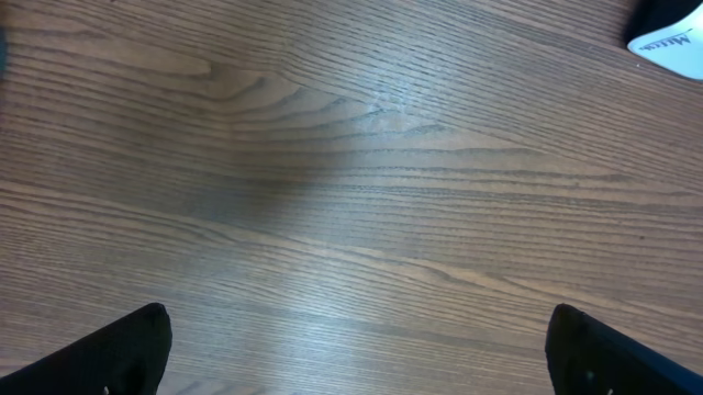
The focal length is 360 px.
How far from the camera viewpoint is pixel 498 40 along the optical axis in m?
0.279

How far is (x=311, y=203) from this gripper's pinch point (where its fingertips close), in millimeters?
209

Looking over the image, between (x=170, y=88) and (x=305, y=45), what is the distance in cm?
10.5

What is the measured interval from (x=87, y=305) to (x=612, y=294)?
19.56 inches

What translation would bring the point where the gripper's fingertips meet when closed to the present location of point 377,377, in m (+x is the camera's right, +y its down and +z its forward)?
(0.026, 0.147, 0.263)

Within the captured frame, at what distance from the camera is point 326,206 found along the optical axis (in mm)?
302

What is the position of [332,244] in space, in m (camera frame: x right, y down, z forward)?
(-0.018, 0.040, 0.312)

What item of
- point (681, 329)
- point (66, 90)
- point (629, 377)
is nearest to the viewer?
point (629, 377)

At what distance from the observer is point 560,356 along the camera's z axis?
0.082 metres

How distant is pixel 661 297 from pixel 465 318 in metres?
0.214

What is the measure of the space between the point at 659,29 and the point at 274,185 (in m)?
0.307

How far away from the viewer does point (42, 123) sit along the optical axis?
260 millimetres

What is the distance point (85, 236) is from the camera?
0.287m

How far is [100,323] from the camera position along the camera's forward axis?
309 millimetres

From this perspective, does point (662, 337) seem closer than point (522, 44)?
No

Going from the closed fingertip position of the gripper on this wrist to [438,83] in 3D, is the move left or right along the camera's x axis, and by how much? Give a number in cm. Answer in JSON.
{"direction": "right", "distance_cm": 6.9}

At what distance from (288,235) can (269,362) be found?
5.21 inches

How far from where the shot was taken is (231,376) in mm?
339

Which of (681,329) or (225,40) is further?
(681,329)

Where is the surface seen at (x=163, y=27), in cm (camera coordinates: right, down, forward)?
(-13.5, -12.2, 25.2)

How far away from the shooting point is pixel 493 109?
0.965ft

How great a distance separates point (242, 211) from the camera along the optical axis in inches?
11.62

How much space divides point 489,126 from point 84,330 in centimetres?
39.2

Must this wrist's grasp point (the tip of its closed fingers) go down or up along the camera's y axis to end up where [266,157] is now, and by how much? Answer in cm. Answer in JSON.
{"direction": "up", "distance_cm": 6.6}

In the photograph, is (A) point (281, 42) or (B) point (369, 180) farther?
(B) point (369, 180)

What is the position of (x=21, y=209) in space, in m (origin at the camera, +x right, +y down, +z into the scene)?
(-0.258, 0.008, 0.275)

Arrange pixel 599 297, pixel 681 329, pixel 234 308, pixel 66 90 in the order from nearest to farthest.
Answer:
pixel 66 90, pixel 234 308, pixel 599 297, pixel 681 329
